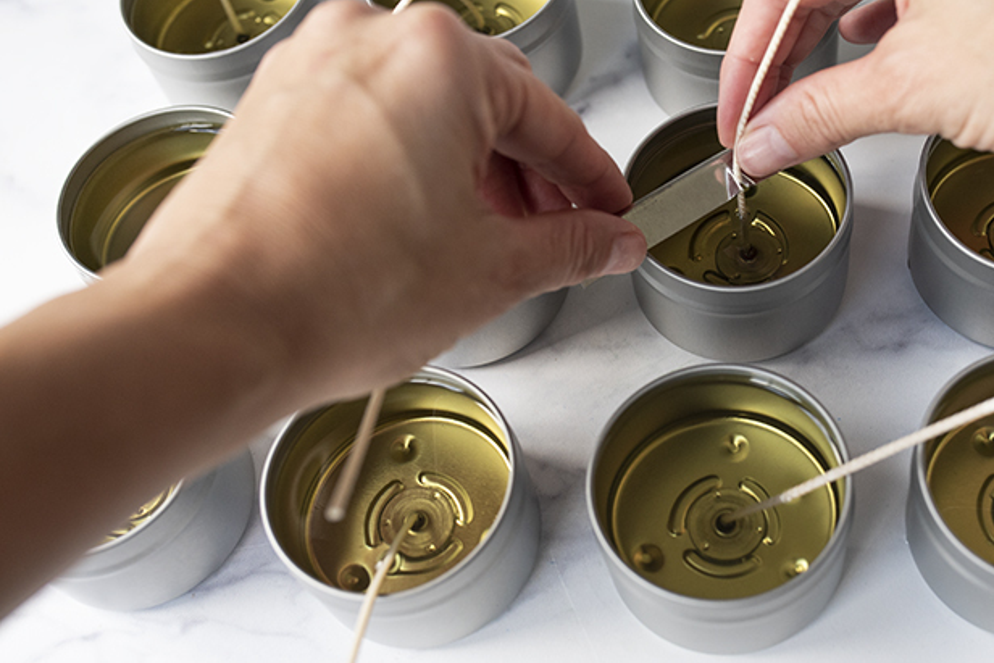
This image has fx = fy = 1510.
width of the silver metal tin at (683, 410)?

About 6.3cm.

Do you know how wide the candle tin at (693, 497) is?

About 6.7cm.

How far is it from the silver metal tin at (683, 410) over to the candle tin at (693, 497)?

About 2.3cm.

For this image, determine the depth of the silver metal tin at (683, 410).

About 39.4cm.

